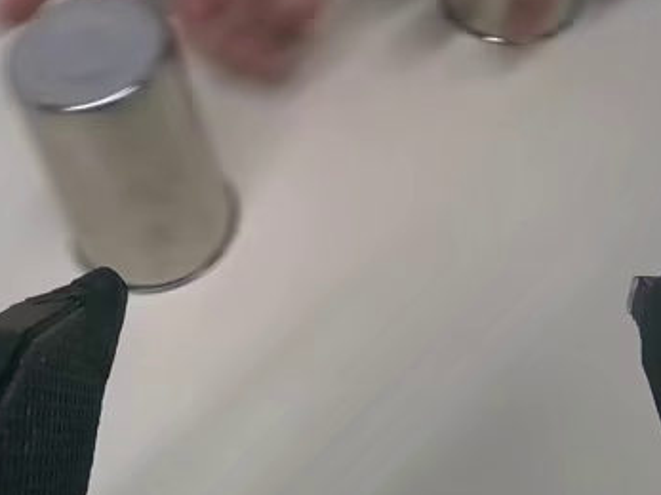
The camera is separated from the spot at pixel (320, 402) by 223 mm.
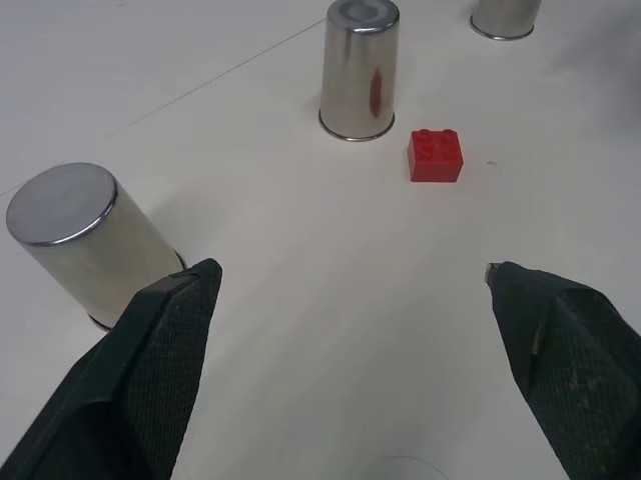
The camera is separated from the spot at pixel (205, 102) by 320 mm.
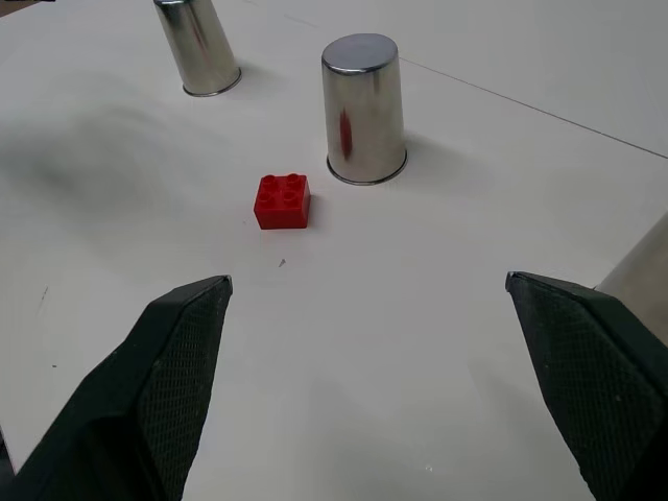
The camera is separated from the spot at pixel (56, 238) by 287 mm.
